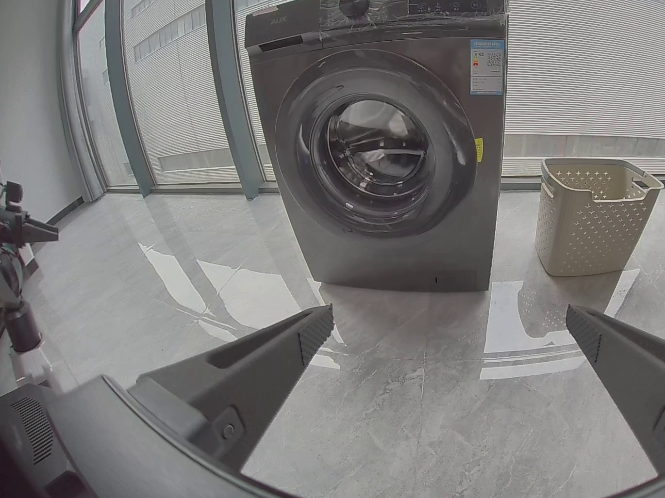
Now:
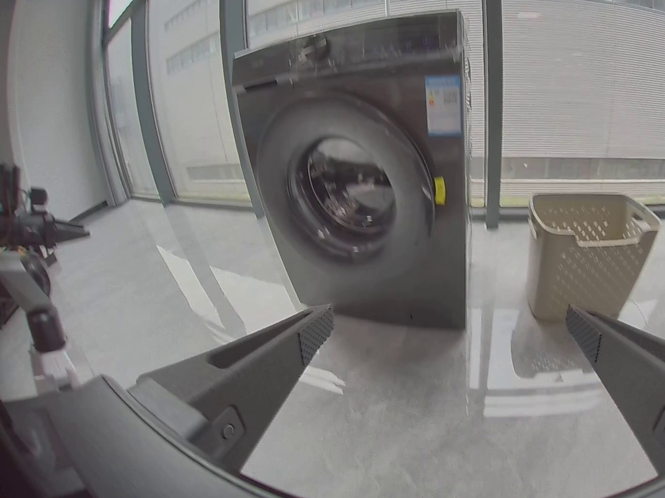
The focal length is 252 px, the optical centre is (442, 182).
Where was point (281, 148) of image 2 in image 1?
[304, 111]
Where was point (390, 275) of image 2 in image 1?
[419, 240]
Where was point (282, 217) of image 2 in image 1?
[300, 187]
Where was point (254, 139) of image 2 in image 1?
[270, 104]
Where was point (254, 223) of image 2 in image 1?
[244, 208]
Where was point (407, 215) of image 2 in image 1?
[442, 176]
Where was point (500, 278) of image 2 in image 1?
[510, 241]
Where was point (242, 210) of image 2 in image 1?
[230, 194]
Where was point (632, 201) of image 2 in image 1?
[631, 167]
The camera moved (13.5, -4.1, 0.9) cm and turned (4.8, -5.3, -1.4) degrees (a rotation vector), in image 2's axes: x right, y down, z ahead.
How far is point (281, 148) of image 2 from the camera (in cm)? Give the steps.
Same point in image 1: (304, 111)
Lens distortion: too large to triangulate
Depth by eye ≈ 56.5 cm
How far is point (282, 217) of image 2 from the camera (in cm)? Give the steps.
Same point in image 1: (300, 187)
Lens distortion: too large to triangulate
Depth by eye ≈ 63.6 cm
